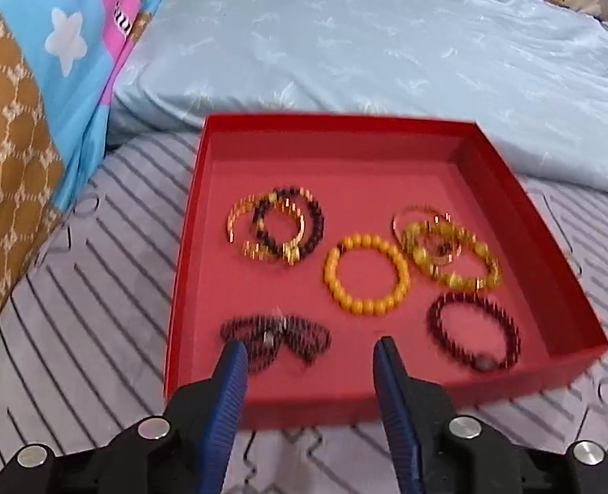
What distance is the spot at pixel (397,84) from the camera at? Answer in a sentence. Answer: That's 16.5 inches.
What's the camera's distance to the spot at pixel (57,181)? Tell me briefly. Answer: Approximately 12.2 inches.
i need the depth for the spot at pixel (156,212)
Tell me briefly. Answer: 12.5 inches or so.
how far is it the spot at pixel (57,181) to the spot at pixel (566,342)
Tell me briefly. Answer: Somewhere around 15.9 inches.
